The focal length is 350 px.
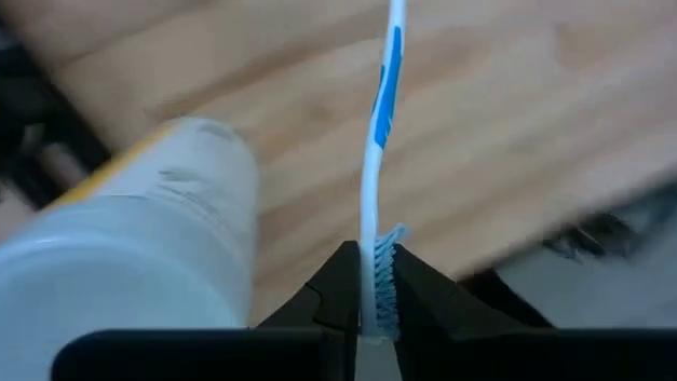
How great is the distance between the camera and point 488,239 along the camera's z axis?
1.324 feet

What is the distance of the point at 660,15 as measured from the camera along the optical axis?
334 mm

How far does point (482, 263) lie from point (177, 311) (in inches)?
14.59

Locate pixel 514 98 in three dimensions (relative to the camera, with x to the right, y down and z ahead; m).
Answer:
(0.174, -0.090, 0.344)

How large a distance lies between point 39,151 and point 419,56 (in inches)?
13.17

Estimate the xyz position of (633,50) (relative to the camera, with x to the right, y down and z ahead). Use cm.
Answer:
(29.1, -13.9, 34.4)

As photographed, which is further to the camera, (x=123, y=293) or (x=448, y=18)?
(x=448, y=18)

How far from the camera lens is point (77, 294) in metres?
0.119

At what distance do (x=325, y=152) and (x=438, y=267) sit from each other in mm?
195

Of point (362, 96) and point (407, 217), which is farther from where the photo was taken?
point (407, 217)

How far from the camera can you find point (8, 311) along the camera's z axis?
116 millimetres

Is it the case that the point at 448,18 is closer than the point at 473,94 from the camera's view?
Yes

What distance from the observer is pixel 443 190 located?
1.216 feet

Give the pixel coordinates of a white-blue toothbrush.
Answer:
(377, 138)

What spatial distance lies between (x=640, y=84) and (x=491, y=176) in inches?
6.95

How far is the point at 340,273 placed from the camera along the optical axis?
8.2 cm

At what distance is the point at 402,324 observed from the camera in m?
0.082

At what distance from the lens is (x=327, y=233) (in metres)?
0.370
